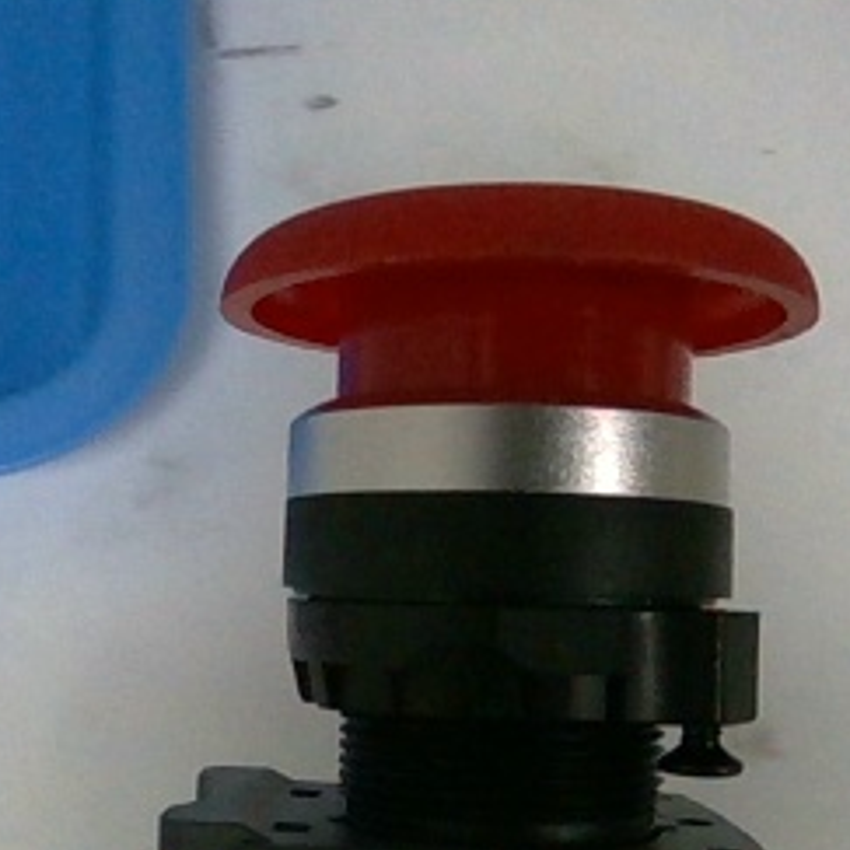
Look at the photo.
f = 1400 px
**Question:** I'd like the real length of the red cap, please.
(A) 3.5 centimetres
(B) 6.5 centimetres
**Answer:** (A)

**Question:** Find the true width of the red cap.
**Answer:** 1.2 centimetres

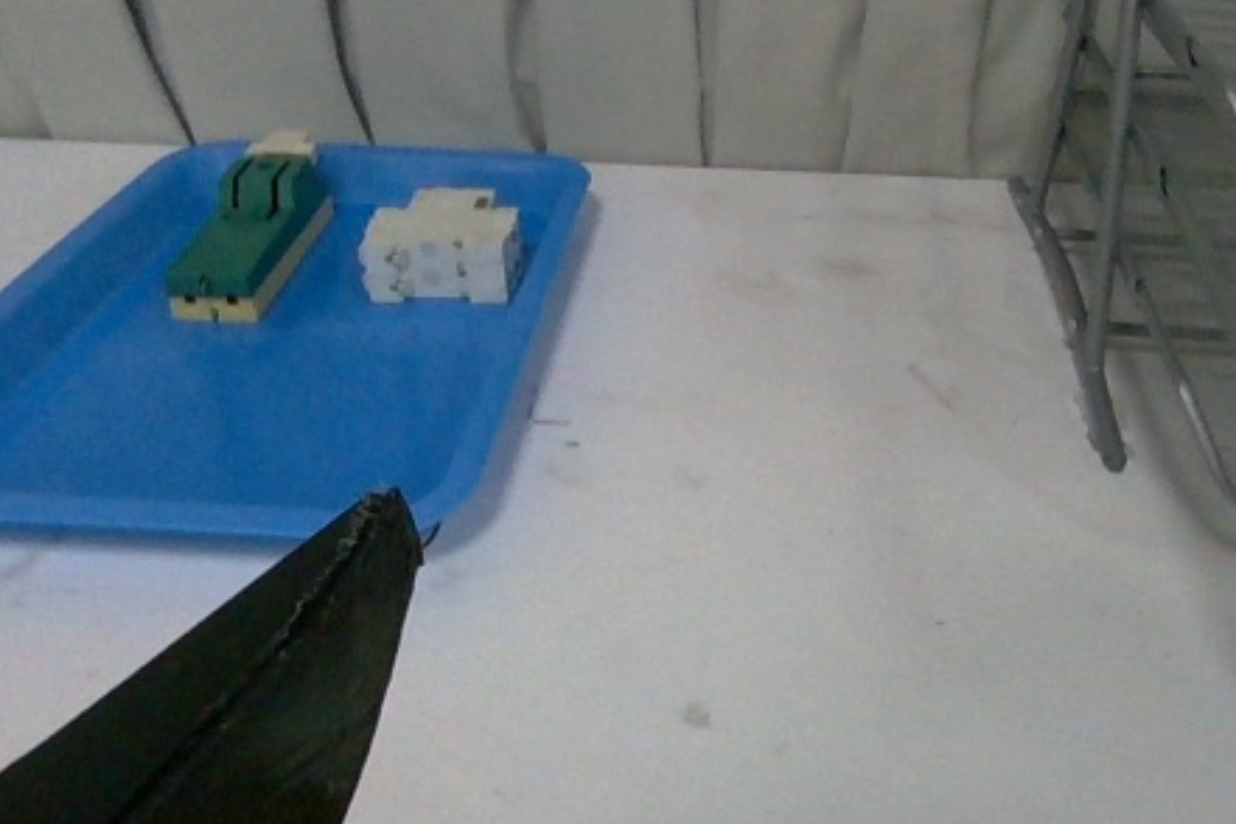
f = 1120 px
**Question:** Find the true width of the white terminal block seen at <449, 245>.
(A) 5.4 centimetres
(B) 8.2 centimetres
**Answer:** (B)

